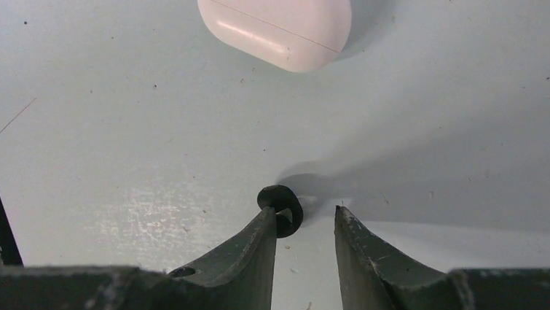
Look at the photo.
Measure the sideways offset of the smooth white oval case at (291, 32) from the jaws. [centimetres] 0.5 cm to the left
Compute the distance along the gripper's forward axis from the finger tips to the smooth white oval case at (291, 32). [centimetres] 3.5 cm
